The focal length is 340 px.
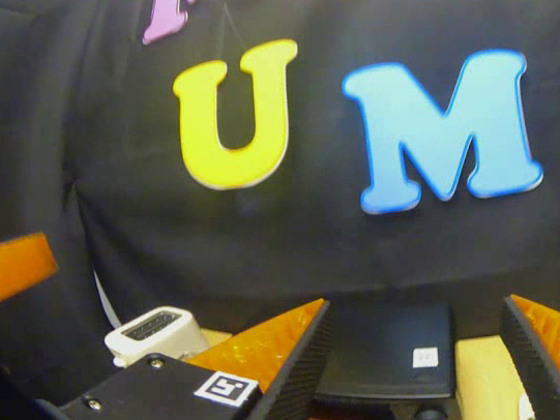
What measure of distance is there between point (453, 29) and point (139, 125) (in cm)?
76.3

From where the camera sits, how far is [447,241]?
551mm

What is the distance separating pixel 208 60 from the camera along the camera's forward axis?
66.5 cm

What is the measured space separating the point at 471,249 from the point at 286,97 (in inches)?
19.04

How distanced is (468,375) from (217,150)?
69.6cm

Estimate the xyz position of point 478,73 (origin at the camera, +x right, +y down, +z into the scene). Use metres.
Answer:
(0.334, -0.272, 0.456)

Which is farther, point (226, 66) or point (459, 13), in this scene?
point (226, 66)

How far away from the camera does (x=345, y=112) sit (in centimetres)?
57.7

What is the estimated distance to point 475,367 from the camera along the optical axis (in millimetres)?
482

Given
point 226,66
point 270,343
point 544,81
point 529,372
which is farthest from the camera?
point 226,66

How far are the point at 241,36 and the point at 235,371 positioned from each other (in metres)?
0.707

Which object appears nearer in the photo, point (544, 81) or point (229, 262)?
point (544, 81)

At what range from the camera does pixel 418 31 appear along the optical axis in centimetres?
48.4

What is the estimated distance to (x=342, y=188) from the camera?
61.4 cm

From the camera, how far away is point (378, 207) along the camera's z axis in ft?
1.937

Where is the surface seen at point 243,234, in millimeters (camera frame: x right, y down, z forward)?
(-80, 59, 712)

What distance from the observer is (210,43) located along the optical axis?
2.158 feet

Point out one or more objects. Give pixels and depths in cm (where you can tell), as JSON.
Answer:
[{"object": "white appliance", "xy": [150, 331]}, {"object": "oven", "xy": [392, 355], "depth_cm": 38.5}]
